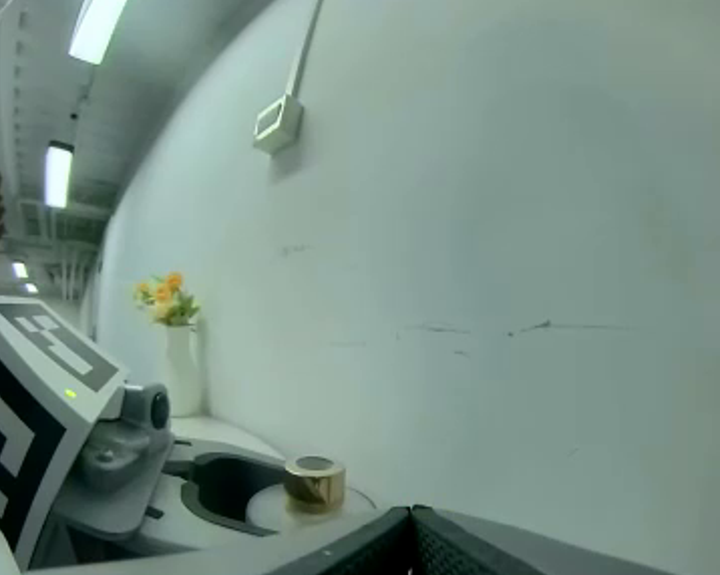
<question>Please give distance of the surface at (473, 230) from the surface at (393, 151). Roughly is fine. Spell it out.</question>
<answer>seventeen centimetres</answer>
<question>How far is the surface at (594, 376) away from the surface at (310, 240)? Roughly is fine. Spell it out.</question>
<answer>forty-one centimetres</answer>
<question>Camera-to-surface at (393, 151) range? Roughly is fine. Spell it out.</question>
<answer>thirty-nine centimetres</answer>
